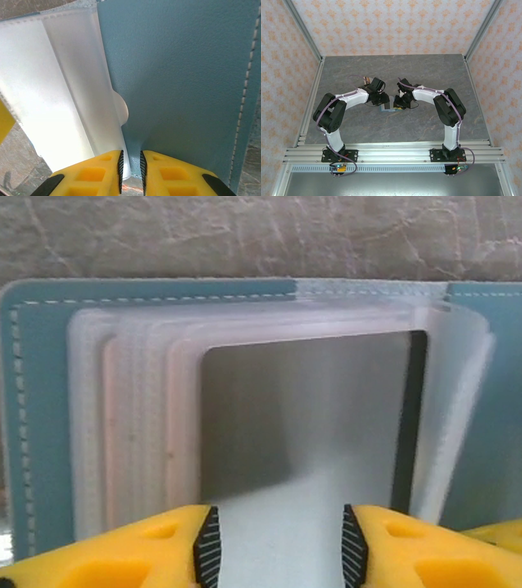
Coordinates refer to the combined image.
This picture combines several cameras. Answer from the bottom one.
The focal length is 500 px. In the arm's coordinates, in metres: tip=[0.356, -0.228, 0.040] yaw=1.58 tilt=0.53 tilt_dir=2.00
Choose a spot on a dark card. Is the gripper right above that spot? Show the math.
Dark card: at (306, 405)
Where the gripper would land: (234, 477)
Offset right in the picture ≈ 0.018 m
Offset up in the picture ≈ 0.014 m
Picture right, in the arm's axes = (cos(yaw), sin(yaw)) = (cos(1.58), sin(1.58)) = (-0.009, 1.000)
Picture up, in the arm's axes = (-sin(yaw), cos(yaw)) = (-1.000, -0.009)
Move = offset right × picture right + offset up × picture up = 0.018 × (-0.009, 1.000) + 0.014 × (-1.000, -0.009) = (-0.014, 0.018) m
New position = tip + move = (0.356, -0.228) + (-0.014, 0.018) = (0.342, -0.210) m
Length of the move = √((-0.014)² + 0.018²) = 0.023 m
Lined up (within 0.02 m)? 0.023 ≥ 0.02, so no
